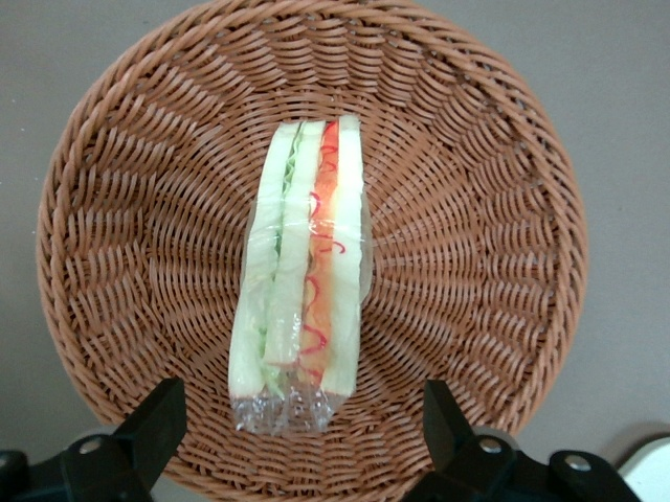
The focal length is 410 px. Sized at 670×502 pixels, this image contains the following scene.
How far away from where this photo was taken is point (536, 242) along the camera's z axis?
0.223 meters

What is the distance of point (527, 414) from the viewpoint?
226mm

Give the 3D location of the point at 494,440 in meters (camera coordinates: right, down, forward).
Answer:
(0.041, 0.048, 0.105)

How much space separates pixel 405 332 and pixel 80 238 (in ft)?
0.652

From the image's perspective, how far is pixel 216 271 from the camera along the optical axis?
0.849 ft

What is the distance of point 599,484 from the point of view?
0.292 ft

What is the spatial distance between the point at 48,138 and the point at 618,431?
0.440 m

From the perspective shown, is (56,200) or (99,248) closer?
(56,200)

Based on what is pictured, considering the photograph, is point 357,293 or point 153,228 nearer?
point 357,293

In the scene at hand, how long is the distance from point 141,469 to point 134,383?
0.486ft

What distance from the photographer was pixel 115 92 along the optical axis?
197 mm

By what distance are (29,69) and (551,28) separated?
0.320 metres

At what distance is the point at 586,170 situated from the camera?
0.857 feet

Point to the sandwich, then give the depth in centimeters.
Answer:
(302, 274), 16.4 centimeters

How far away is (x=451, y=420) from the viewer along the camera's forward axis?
0.386 ft

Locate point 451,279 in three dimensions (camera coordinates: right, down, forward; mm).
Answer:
(72, 15, 256)

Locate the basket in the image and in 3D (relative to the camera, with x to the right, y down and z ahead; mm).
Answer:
(492, 199), at (93, -34, 243)

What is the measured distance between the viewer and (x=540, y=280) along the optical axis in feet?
0.735

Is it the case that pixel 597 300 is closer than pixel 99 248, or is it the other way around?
pixel 99 248
